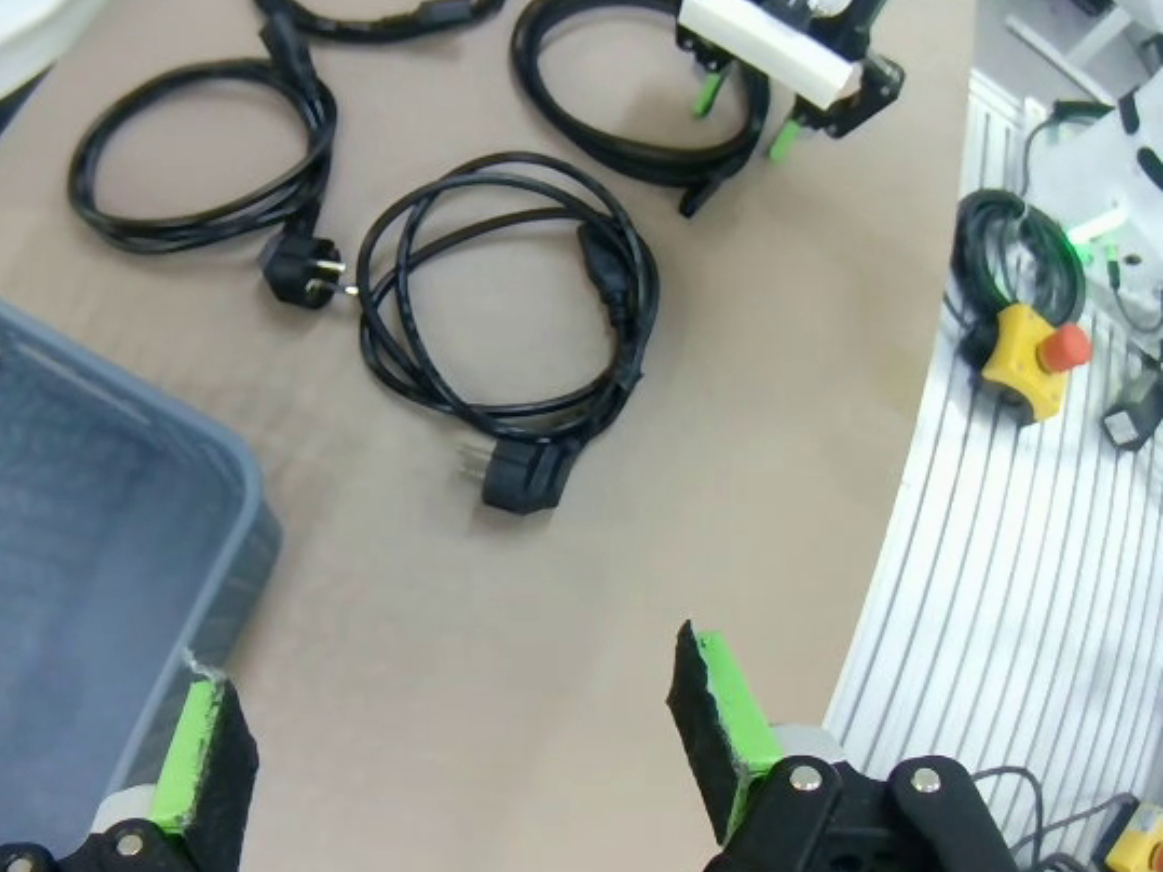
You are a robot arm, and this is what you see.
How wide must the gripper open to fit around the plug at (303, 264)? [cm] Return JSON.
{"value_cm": 3.9}

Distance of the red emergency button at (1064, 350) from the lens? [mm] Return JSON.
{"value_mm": 507}

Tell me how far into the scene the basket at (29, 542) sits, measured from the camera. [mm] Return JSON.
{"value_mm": 365}

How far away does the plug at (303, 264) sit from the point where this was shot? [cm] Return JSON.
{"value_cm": 37.5}

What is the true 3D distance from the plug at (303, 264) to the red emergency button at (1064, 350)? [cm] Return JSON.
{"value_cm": 58.4}

